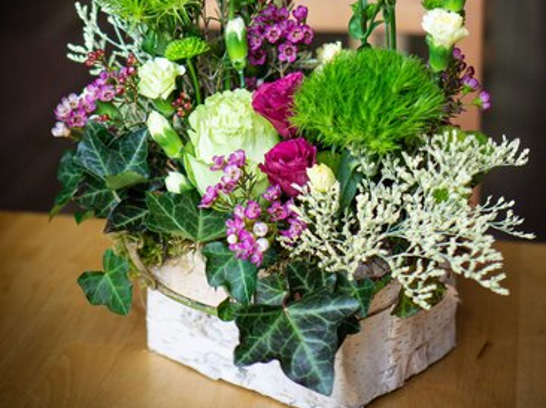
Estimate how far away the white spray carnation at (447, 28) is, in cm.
97.3
